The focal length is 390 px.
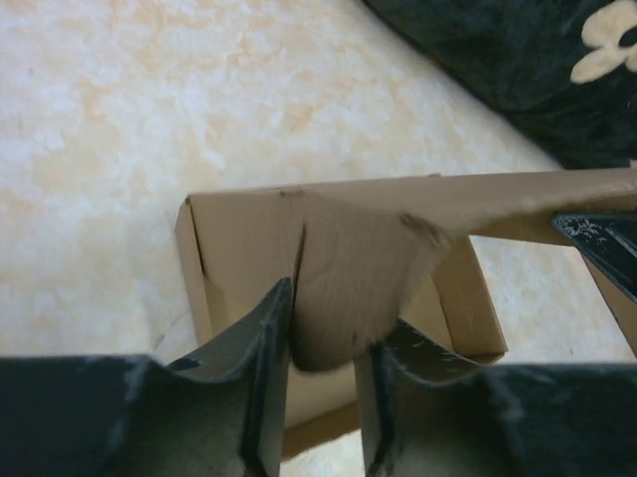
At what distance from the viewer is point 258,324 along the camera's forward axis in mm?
98

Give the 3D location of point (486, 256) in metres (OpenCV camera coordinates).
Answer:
(0.208, 0.023, 0.477)

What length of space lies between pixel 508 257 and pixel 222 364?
49.5 centimetres

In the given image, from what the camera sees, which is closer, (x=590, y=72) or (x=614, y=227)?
(x=614, y=227)

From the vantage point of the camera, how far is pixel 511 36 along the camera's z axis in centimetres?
44.6

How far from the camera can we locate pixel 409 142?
19.16 inches

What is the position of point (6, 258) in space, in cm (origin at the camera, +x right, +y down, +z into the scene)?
(-21.9, 1.4, 27.3)

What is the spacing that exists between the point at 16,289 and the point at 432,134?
0.467 meters

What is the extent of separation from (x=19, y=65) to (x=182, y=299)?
23.5 cm

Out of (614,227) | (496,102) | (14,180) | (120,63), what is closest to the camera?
(614,227)

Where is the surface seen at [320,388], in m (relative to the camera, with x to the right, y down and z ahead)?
(0.002, 0.126, 0.327)

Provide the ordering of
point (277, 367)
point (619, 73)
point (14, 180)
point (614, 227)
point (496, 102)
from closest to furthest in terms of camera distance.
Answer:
point (277, 367) < point (614, 227) < point (14, 180) < point (619, 73) < point (496, 102)

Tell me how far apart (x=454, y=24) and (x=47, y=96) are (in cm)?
43.4

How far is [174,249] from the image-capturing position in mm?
323

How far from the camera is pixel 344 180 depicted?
42.3 cm

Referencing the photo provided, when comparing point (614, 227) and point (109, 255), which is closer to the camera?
point (614, 227)

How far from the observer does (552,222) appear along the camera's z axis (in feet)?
0.960

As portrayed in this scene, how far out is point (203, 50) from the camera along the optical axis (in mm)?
402

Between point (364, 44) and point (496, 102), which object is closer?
point (364, 44)

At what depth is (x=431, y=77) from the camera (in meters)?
0.552

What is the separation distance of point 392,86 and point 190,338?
39.8 cm

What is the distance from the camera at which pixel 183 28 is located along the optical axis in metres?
0.400

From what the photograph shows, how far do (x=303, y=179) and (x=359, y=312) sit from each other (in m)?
0.304
